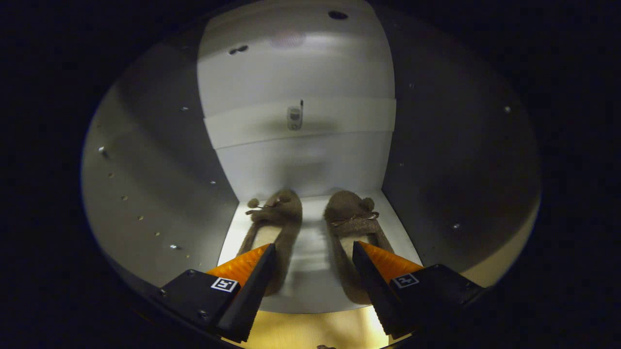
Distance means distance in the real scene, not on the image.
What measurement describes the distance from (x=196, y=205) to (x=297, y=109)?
0.243 m

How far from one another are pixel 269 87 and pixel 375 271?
29.0 cm

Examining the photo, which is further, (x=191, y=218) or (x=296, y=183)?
(x=296, y=183)

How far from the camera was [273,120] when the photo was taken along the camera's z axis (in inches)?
9.63

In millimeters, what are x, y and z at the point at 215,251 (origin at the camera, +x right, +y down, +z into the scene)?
(-179, 147, 220)

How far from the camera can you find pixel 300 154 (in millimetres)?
294

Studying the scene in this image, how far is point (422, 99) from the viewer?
15.2 cm

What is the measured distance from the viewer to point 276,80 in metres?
0.197

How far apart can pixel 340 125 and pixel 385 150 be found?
0.365 feet

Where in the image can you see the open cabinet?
(146, 194)

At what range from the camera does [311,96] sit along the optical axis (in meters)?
0.220

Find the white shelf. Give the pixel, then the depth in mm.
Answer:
[313,271], 203 mm

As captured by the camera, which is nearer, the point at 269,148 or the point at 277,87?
the point at 277,87

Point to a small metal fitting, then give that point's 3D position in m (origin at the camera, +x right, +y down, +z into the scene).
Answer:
(295, 118), at (-0.032, -0.119, 0.245)

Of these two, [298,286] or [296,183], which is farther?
[296,183]

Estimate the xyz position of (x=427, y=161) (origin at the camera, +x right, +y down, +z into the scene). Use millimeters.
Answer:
(159, -32, 181)

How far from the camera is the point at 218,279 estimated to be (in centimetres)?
6.3

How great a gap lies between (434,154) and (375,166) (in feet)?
0.520

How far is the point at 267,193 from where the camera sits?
1.168 ft

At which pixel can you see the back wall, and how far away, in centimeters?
(300, 165), 30.9 centimeters

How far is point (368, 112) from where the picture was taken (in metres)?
0.240
